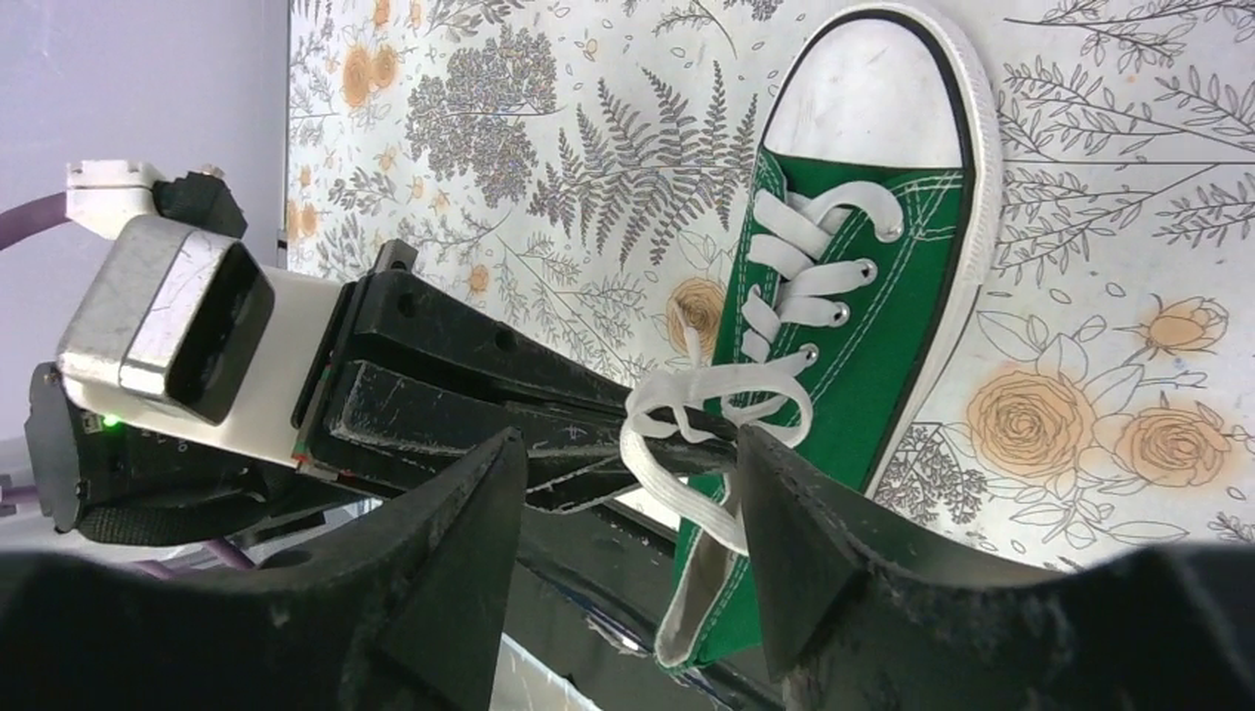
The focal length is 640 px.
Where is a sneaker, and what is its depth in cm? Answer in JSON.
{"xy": [869, 233], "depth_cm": 22.0}
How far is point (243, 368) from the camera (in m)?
0.176
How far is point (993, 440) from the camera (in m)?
0.240
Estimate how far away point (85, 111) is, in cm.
54.2
